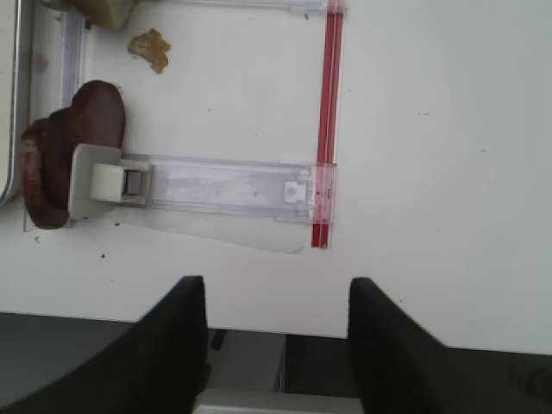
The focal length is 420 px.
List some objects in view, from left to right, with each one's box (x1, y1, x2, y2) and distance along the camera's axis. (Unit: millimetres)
1. metal tray: [0, 0, 34, 205], 248 mm
2. brown sausage: [20, 81, 125, 229], 225 mm
3. white plastic clip: [69, 144, 151, 220], 225 mm
4. clear plastic rail: [123, 154, 336, 223], 268 mm
5. brown food crumb: [128, 28, 171, 74], 266 mm
6. red strip: [311, 12, 343, 248], 263 mm

